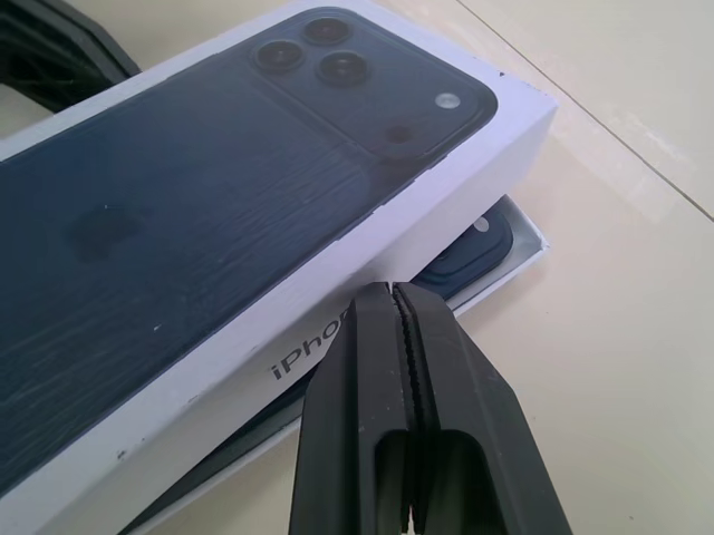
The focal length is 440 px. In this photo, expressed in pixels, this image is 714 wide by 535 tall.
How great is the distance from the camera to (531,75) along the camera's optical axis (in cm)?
23.2

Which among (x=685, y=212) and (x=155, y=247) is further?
(x=685, y=212)

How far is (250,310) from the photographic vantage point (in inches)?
3.34

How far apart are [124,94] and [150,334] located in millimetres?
76

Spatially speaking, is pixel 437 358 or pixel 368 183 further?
pixel 368 183

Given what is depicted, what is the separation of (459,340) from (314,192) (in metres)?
0.05

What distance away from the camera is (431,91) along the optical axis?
0.386ft

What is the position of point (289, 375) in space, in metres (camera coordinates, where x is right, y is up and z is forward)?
(-0.014, -0.024, 0.097)

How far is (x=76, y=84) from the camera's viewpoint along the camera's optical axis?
14.7 cm

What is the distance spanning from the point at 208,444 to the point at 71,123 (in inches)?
3.52

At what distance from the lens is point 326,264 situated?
0.294 ft

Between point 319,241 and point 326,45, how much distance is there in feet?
0.24

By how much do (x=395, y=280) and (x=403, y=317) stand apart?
0.083ft

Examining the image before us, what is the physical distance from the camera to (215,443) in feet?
0.30

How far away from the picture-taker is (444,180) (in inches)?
3.97

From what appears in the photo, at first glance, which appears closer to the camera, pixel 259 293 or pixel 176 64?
pixel 259 293

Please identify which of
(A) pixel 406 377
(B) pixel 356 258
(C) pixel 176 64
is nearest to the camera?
(A) pixel 406 377

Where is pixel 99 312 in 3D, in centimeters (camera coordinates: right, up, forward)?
(-4.9, -0.9, 8.5)

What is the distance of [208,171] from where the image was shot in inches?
4.11

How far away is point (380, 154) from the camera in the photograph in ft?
0.35

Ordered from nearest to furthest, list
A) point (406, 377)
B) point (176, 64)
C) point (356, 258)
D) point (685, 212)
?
point (406, 377) < point (356, 258) < point (176, 64) < point (685, 212)

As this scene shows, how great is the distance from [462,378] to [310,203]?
5.2 cm

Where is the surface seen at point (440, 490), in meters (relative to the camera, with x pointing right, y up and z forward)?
(0.012, -0.031, 0.061)
